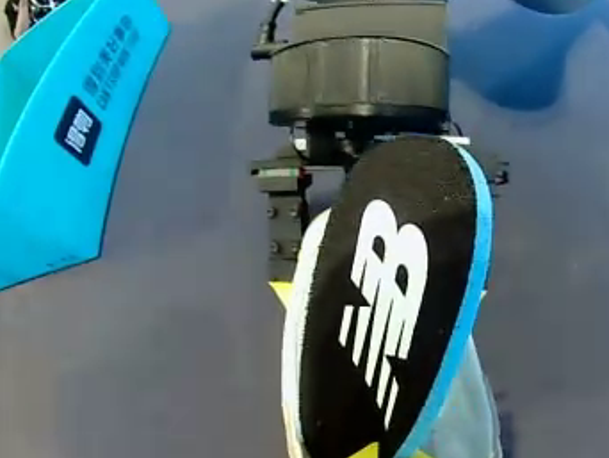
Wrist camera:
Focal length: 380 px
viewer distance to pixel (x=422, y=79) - 11.1 centimeters
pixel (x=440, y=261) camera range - 8.5 centimeters
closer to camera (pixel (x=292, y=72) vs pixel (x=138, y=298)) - Pixel (x=292, y=72)
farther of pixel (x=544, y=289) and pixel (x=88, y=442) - Pixel (x=88, y=442)
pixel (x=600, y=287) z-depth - 20.6 centimeters
